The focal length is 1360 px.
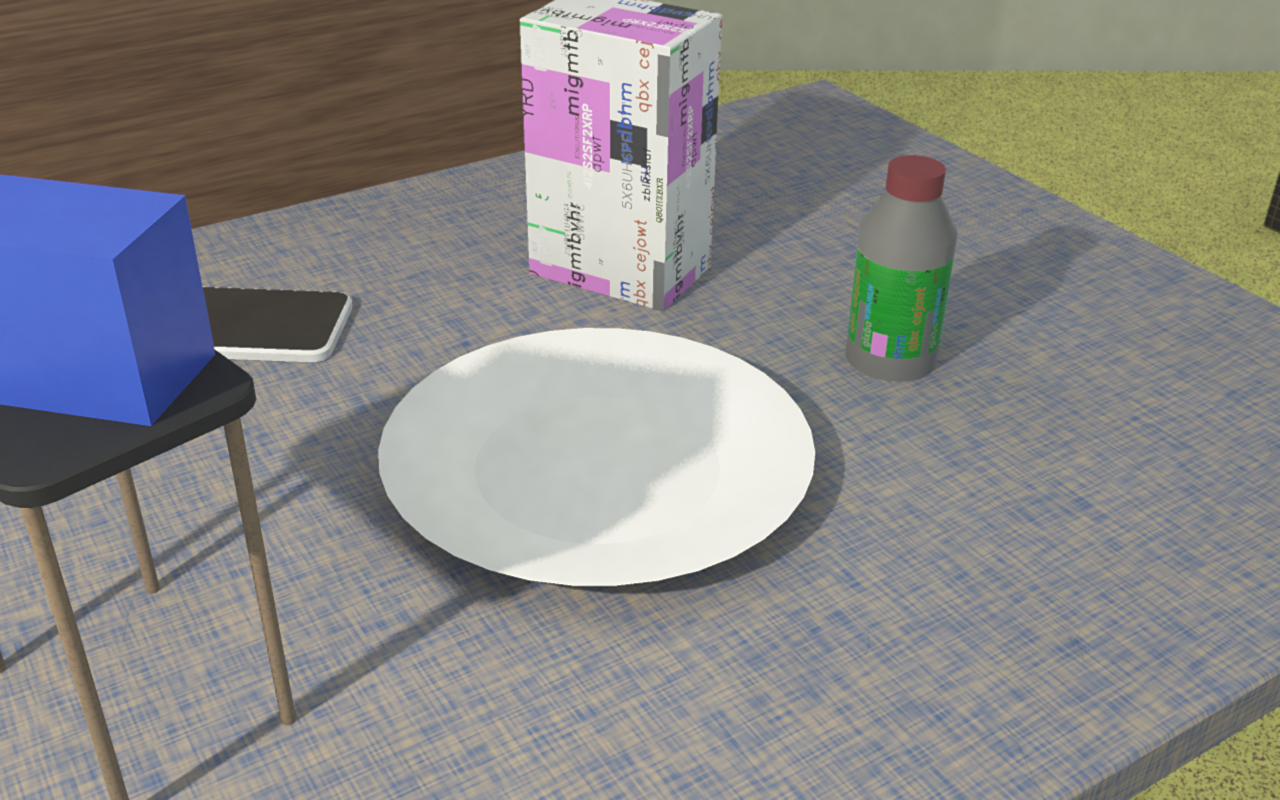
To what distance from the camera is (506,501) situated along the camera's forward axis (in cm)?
65.9

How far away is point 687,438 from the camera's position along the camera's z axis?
70.5cm

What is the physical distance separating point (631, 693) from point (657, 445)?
169 millimetres

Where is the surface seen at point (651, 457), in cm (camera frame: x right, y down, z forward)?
(0.6, 2.9, 69.0)

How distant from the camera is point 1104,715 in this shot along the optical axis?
1.820 feet

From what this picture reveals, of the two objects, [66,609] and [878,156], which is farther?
[878,156]

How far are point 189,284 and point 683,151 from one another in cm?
39.1

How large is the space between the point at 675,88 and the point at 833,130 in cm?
33.4

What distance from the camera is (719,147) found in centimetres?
102.3

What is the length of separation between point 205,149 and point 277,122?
0.223 ft

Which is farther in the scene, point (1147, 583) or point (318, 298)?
point (318, 298)

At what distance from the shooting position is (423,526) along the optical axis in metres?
0.619

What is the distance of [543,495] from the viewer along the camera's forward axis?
664 mm

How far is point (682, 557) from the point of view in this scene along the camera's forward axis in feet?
2.000

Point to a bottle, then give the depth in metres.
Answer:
[902, 274], 0.721 metres

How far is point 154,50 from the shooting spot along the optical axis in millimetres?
1125

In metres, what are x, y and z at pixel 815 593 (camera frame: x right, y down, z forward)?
(0.079, 0.087, 0.614)

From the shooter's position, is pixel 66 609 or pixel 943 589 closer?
pixel 66 609
